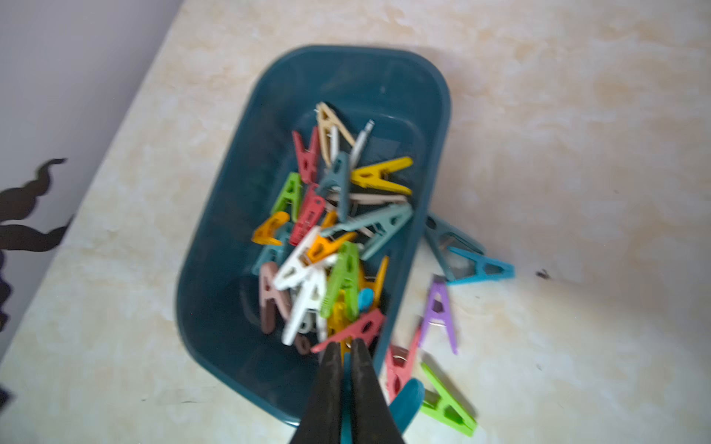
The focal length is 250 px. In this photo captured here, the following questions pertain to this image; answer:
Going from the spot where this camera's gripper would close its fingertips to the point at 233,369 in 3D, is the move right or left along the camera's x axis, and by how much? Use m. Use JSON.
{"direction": "left", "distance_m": 0.082}

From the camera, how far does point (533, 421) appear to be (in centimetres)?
16.9

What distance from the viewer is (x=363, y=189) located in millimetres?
232

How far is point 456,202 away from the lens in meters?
0.213

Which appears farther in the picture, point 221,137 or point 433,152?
point 221,137

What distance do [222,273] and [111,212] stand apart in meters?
0.234

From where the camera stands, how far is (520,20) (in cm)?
23.6

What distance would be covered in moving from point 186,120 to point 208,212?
199mm

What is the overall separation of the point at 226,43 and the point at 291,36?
0.101 m

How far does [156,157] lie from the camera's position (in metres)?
0.327

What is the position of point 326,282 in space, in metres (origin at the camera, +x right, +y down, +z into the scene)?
(-0.017, 0.047, 0.196)

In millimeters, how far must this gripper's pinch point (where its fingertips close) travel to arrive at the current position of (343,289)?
103

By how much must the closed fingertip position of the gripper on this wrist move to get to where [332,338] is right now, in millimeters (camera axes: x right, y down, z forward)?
(-13, 30, 84)

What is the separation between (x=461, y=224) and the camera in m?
0.209

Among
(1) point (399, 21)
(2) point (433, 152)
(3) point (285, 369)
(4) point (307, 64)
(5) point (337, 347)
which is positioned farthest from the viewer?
(1) point (399, 21)

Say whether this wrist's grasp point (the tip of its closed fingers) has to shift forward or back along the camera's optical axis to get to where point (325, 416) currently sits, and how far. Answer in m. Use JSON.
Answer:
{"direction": "back", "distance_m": 0.034}

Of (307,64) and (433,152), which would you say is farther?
(307,64)

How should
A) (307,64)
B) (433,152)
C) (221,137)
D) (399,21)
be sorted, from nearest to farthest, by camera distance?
1. (433,152)
2. (307,64)
3. (399,21)
4. (221,137)

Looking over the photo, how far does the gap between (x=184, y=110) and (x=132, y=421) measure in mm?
337

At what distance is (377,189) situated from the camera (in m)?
0.230

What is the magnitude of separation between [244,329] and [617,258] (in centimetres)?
29.3

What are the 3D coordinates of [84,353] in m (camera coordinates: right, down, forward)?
(-0.309, 0.148, 0.290)

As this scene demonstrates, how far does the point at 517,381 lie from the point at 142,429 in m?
0.346

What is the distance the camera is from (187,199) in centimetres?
29.6

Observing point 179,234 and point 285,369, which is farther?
point 179,234

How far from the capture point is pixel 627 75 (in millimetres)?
201

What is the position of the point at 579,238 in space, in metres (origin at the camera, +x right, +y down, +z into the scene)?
(0.172, 0.014, 0.185)
